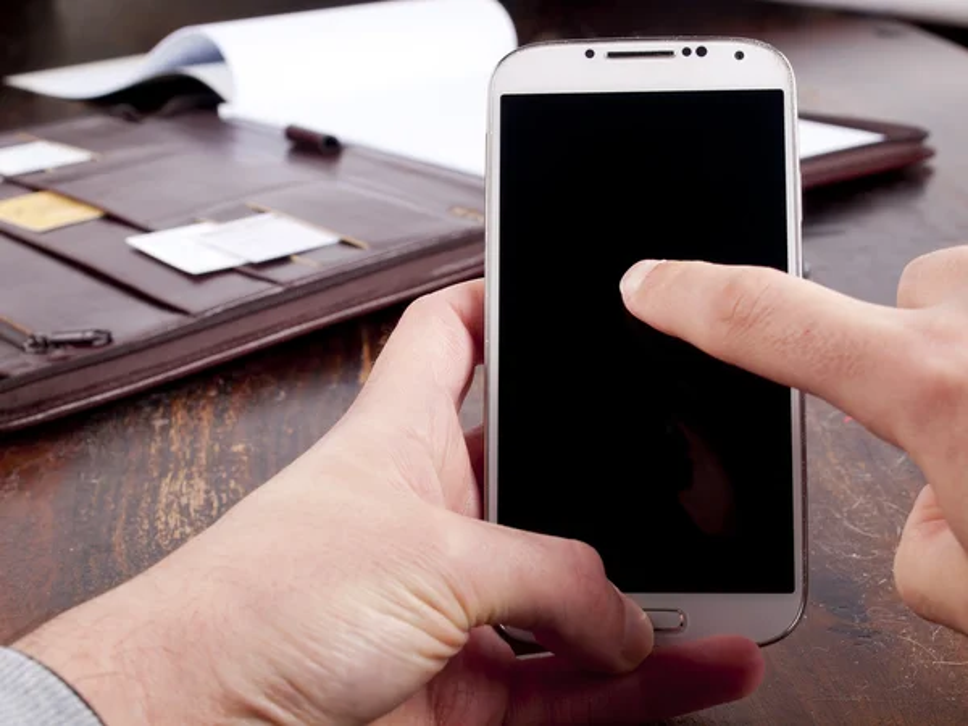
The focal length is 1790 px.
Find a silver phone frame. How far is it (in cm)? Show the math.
Pixel: (697, 609)
Edge pixels: (605, 42), (726, 633)
Apparent span = sqrt((726 - 605)^2 + (633 - 42)^2) = 603 px
Physical span ≈ 13.4 cm
Distance from the camera = focal length * physical span / apparent span = 1790 * 13.4 / 603 = 39.8 cm
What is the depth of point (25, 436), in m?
0.453
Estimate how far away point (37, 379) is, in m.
0.452
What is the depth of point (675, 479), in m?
0.404
